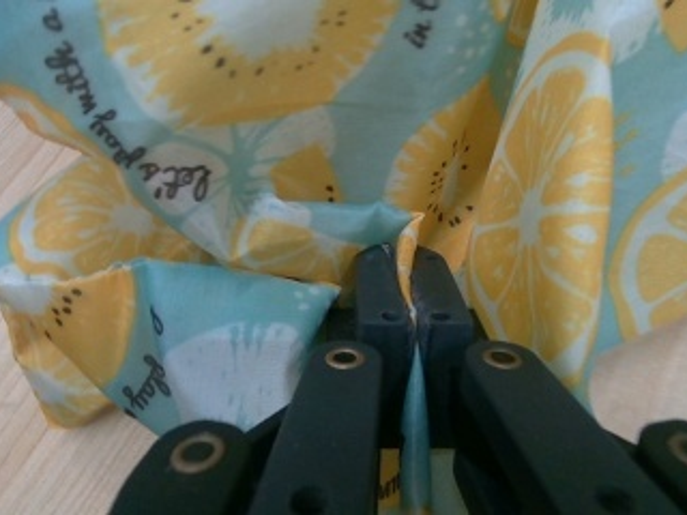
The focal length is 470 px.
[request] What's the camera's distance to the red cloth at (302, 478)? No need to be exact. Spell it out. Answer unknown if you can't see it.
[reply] unknown
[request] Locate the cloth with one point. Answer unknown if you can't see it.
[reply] (267, 226)
